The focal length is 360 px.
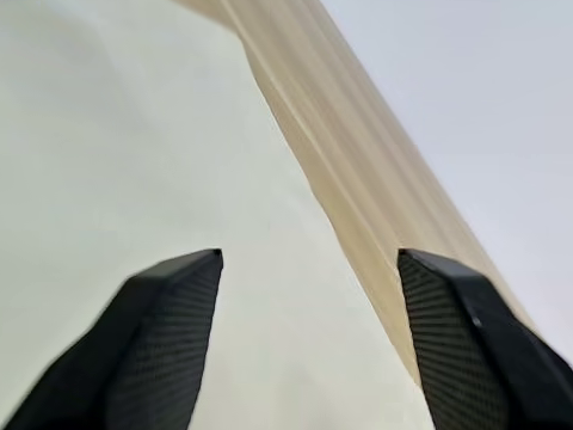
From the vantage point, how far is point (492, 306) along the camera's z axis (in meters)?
0.07

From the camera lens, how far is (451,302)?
6.7cm

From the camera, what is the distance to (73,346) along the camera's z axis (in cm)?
5.9

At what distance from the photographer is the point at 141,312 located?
0.06 metres

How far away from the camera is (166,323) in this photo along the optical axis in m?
0.07

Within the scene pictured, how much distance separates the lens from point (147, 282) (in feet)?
0.23

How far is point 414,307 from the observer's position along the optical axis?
0.09 m

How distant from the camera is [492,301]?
67 mm

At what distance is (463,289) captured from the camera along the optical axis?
69 mm

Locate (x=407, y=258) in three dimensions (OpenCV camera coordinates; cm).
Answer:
(3.1, 1.1, 9.4)
